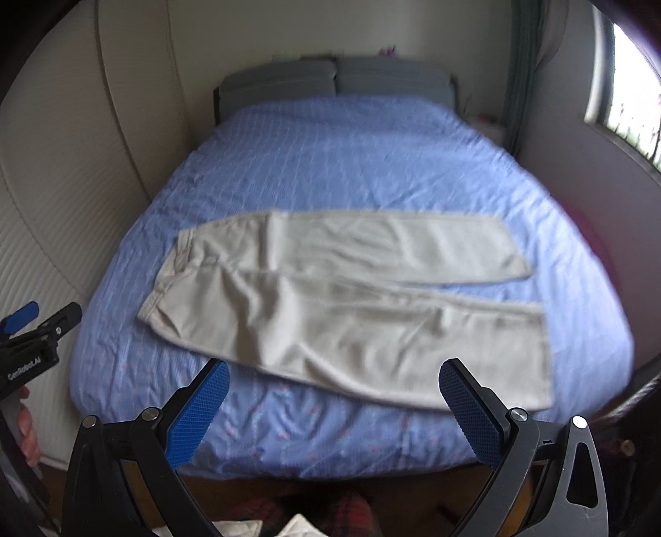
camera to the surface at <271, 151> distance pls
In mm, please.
Roughly 949 mm.
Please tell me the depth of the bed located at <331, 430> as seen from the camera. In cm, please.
Roughly 35.0 cm.
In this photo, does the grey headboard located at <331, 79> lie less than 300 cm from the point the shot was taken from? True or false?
True.
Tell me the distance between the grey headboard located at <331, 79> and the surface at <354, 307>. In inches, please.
Roughly 69.9 in.
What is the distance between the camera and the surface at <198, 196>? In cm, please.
Roughly 77.9 cm.
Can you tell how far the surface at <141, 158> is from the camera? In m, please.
Roughly 1.227 m.
